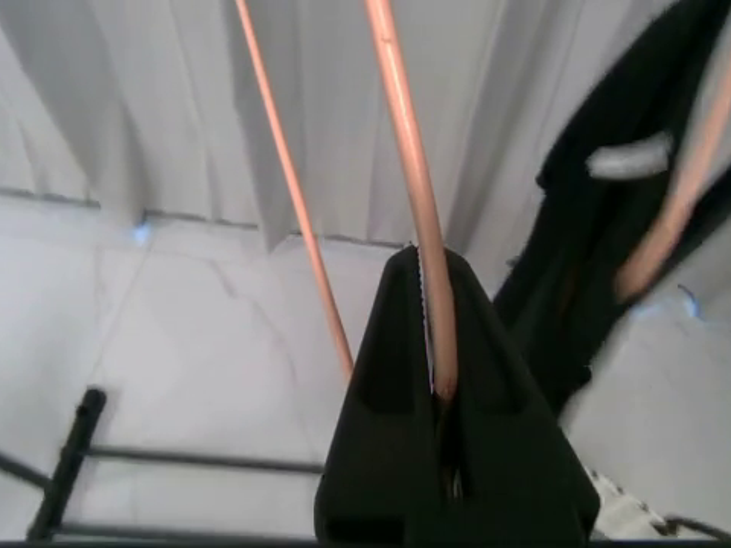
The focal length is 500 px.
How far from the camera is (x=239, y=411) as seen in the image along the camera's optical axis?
44.14 inches

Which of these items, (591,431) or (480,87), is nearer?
(480,87)

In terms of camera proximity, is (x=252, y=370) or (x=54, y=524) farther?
(x=252, y=370)

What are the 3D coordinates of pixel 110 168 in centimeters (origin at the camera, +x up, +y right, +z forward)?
(26.0, -62.5, 123.1)

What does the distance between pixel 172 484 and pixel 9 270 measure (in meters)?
0.706

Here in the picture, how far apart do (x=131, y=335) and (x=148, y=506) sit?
398 mm

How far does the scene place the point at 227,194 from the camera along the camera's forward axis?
132.0 centimetres

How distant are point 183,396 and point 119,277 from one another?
0.378 m

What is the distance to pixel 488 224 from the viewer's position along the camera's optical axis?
3.840ft

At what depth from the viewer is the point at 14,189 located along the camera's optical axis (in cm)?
137.3

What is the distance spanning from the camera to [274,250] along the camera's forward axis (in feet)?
4.505

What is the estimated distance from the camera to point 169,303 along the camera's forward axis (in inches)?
49.54

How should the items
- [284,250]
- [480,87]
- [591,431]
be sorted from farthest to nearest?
[284,250]
[591,431]
[480,87]

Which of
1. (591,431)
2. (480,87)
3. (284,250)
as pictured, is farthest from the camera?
(284,250)

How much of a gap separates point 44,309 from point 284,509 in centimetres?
75.1

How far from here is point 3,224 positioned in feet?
4.359

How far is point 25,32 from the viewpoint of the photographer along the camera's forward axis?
3.024ft

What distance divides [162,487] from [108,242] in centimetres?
66.7

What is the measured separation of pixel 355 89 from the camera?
1.035 m

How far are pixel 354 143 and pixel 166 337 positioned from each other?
2.114 feet

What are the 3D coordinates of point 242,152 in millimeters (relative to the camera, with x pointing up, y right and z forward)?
(292, -294, 1203)

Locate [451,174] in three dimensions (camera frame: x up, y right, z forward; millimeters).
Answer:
(219, 191, 1085)

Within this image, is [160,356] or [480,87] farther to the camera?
[160,356]
